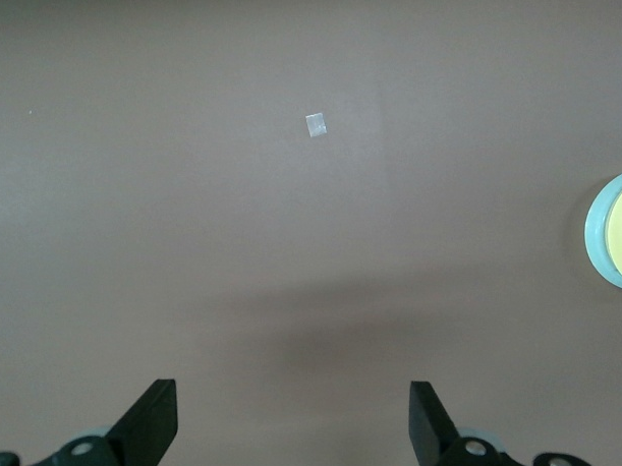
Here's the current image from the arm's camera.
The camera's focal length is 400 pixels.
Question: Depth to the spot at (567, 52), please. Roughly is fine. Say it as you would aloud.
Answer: Five hundred twenty millimetres

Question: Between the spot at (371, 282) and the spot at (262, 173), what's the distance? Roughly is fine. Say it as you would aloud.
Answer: Two hundred twenty-three millimetres

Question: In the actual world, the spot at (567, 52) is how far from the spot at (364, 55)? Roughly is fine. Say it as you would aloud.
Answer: Two hundred seventy millimetres

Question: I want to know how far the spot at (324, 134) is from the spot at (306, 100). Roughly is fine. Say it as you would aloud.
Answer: Fifty-three millimetres

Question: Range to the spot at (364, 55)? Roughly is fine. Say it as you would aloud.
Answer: Five hundred thirty-seven millimetres

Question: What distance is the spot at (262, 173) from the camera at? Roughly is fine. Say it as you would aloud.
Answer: Five hundred sixty-seven millimetres

